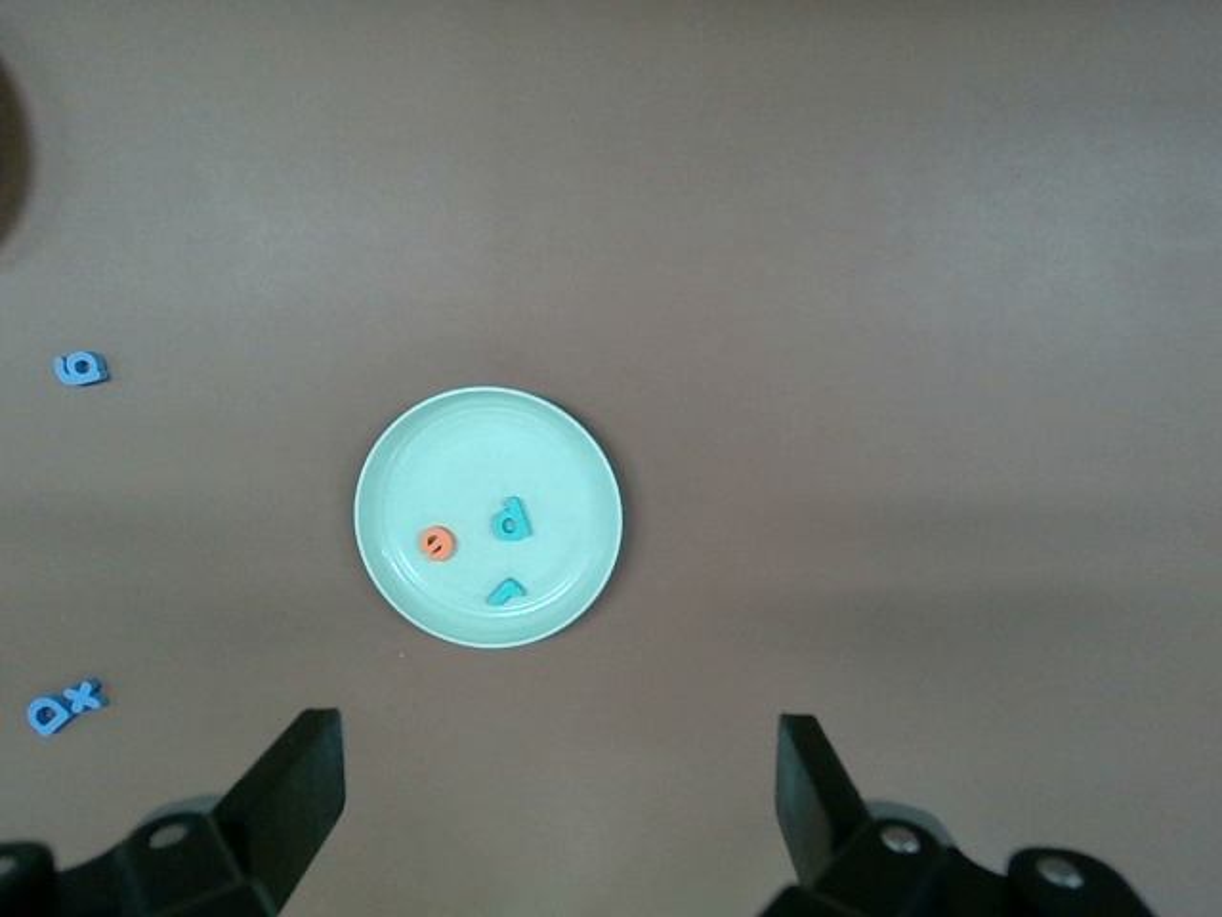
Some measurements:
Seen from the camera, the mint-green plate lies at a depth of 56 centimetres.
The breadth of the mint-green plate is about 20 centimetres.
